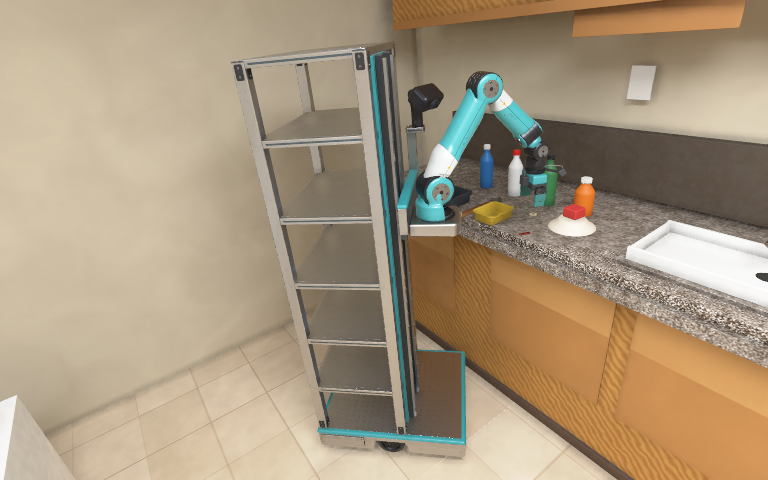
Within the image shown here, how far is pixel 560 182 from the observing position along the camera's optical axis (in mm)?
2086

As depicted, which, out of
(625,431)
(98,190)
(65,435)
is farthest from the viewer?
(65,435)

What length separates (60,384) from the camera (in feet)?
6.858

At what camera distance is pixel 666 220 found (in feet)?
5.289

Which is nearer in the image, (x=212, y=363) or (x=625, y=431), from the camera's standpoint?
(x=625, y=431)

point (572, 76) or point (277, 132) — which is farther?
point (572, 76)

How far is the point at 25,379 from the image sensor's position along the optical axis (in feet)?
6.540

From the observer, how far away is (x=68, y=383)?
2.111m

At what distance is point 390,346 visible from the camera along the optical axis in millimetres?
1546

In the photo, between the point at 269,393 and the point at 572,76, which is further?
the point at 269,393

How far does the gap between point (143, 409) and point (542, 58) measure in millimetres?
2764

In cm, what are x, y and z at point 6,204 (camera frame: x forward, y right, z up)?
(174.6, -161.2, 15.2)

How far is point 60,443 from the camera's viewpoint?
2.070 meters

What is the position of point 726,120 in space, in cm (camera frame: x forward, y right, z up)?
(149.8, 125.5, 43.8)

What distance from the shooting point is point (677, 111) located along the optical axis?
1.613m

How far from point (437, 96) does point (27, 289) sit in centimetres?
202.5

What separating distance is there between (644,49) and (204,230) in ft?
7.368

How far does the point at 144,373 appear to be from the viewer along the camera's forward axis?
7.625 ft

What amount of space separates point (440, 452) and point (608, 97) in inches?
67.64

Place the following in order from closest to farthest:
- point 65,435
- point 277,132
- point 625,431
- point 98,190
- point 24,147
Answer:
1. point 277,132
2. point 625,431
3. point 24,147
4. point 98,190
5. point 65,435

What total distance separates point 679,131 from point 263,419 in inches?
90.09

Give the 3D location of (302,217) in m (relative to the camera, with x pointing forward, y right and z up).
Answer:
(1.360, -0.271, 0.075)

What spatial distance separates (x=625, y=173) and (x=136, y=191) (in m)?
2.298
